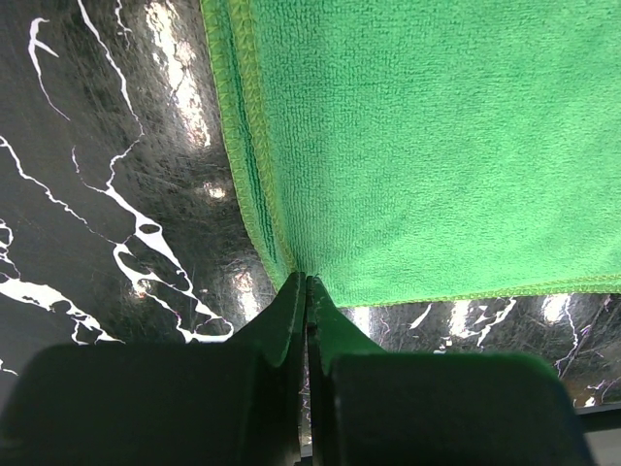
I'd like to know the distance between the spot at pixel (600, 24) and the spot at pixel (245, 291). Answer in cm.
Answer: 15.3
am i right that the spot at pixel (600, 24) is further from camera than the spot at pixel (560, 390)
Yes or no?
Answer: yes
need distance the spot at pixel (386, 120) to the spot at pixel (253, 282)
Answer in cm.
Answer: 8.7
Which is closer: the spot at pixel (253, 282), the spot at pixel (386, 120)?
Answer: spot at pixel (386, 120)
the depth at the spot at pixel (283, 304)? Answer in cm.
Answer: 10.7
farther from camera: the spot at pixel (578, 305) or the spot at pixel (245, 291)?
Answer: spot at pixel (578, 305)
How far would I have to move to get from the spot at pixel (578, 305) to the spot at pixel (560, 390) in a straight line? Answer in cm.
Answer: 20.2
